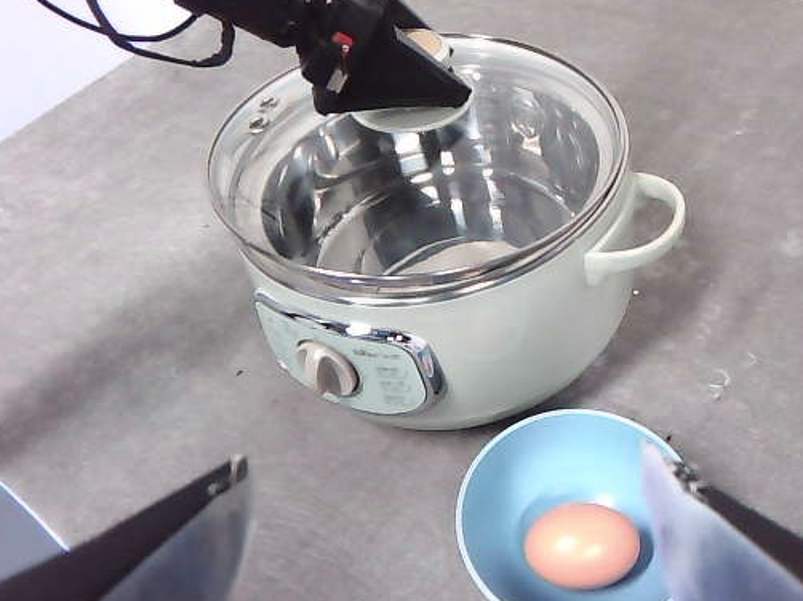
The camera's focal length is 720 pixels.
The off-center distance of the steamer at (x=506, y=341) from the gripper centerline is 28 mm to the right.
To face the blue plate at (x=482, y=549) head-on, the hand should translate 15 mm to the right and 162 mm down.
To line the gripper up with the brown egg, it should move 65 mm to the right and 156 mm down.
